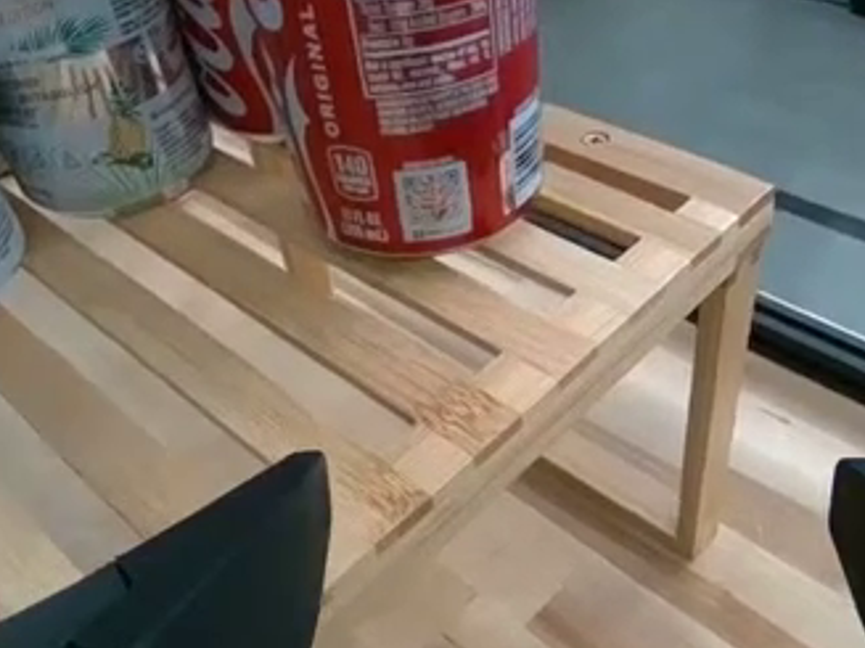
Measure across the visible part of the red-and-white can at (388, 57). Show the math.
Actual size ≈ 5.7 cm
Opposite edges: (278, 62), (535, 52)
Size in the image = √((535 - 278)² + (62 - 52)²) = 257 px
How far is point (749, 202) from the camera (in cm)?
23.8
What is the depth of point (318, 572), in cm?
9.7
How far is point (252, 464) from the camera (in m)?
0.178
